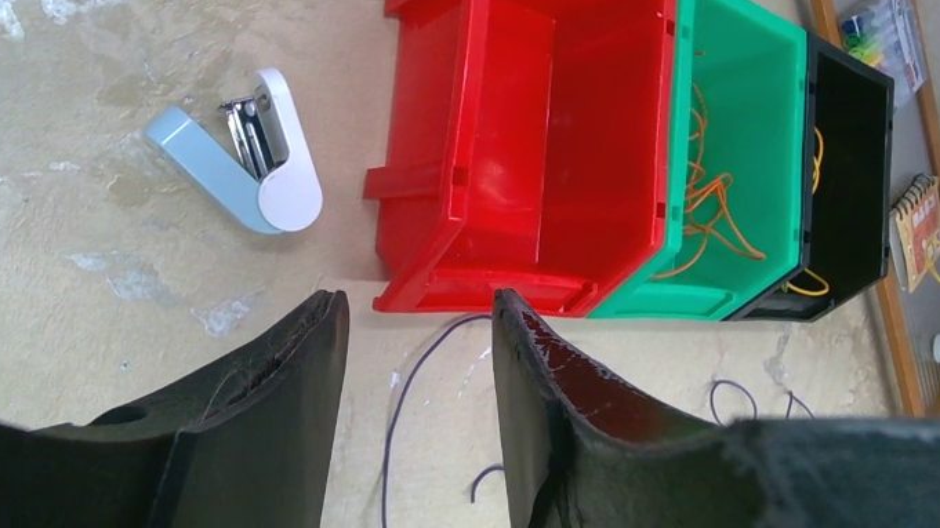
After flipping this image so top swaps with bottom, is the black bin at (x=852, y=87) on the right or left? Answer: Right.
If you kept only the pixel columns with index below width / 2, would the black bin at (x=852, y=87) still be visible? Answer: No.
